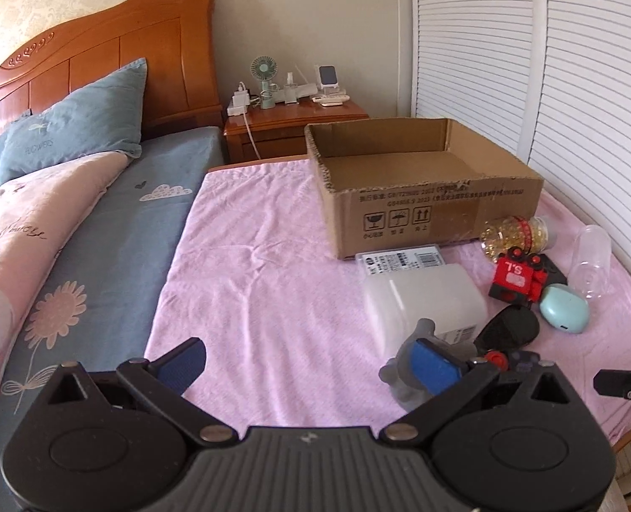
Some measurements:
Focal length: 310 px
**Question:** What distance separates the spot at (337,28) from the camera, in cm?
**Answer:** 108.0 centimetres.

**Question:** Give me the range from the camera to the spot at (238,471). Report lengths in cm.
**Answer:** 4.5 centimetres.

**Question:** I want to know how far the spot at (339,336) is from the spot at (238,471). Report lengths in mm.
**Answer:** 205 millimetres.

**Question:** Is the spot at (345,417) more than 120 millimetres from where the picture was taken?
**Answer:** Yep.

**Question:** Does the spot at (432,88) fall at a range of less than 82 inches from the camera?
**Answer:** Yep.

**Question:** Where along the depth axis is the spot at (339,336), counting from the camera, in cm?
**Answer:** 24.6 centimetres.

